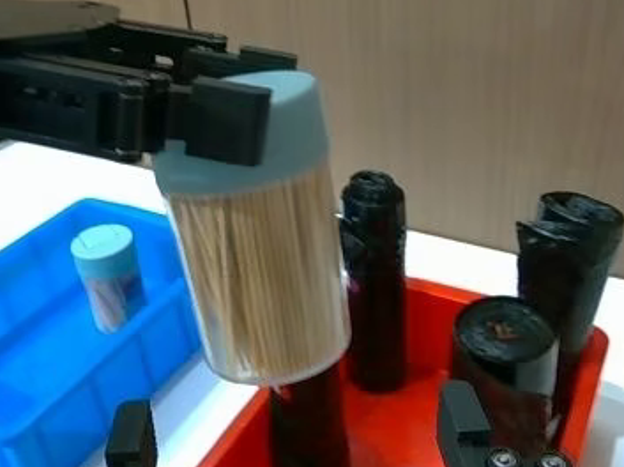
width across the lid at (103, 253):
2 in.
